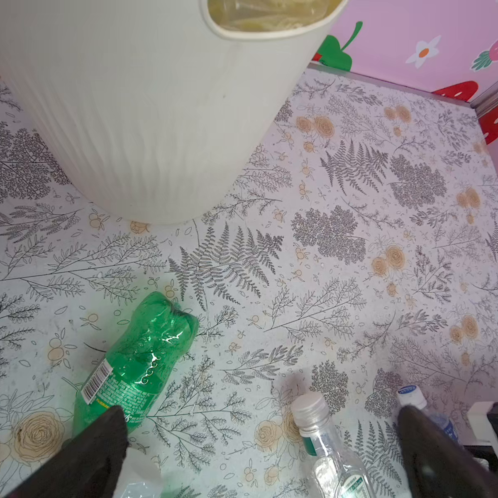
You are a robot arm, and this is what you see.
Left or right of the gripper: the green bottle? left
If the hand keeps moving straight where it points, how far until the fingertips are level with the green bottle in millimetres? 107
